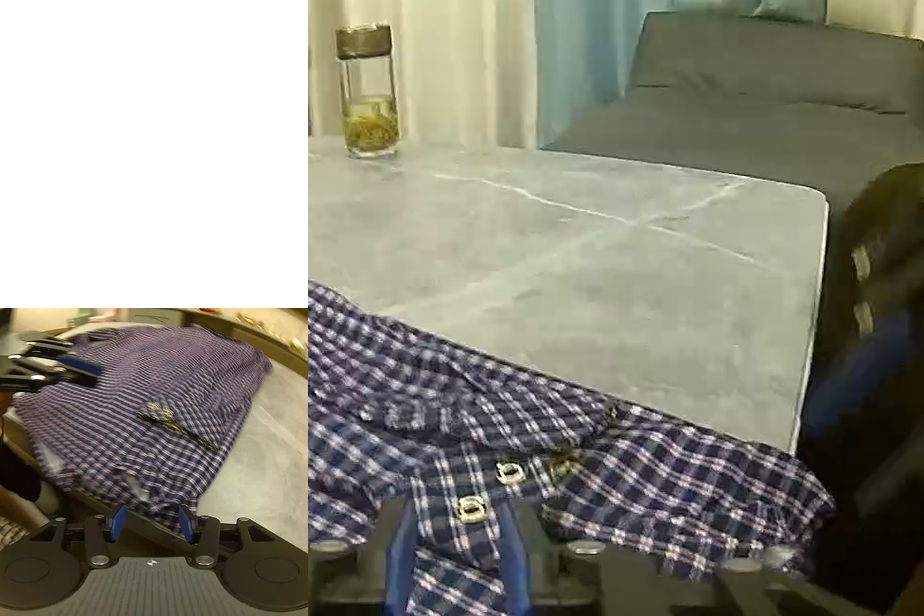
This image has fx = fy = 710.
how far away is pixel x=321, y=251 from the camera in this shot
=> 45 centimetres.
Could you estimate how far the grey table at x=545, y=251 is from the camera?
=> 47 centimetres.
In this picture, how far from the camera is pixel x=440, y=595?
=> 21 centimetres.
How far away from the viewer does pixel x=560, y=60 sit?
=> 170 centimetres.
Give the depth of pixel x=413, y=326 relative to the camera.
=> 37 centimetres.
Measured from the camera, is pixel x=837, y=54 farther than pixel x=377, y=288?
=> Yes.
